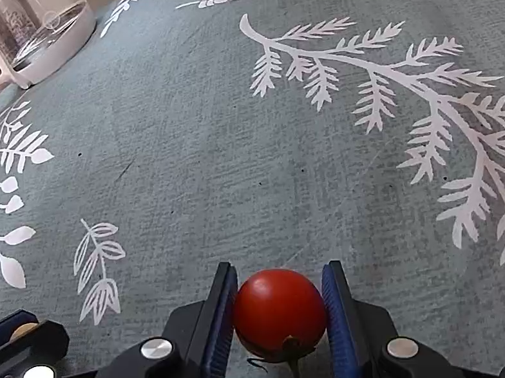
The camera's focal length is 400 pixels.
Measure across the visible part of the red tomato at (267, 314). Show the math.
Actual size ≈ 2.7 cm
Edges: (234, 299), (321, 339)
Size in the image = √((321 − 234)² + (339 − 299)²) = 96 px
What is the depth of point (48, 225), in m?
0.229
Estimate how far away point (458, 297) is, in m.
0.115
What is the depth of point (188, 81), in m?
0.271
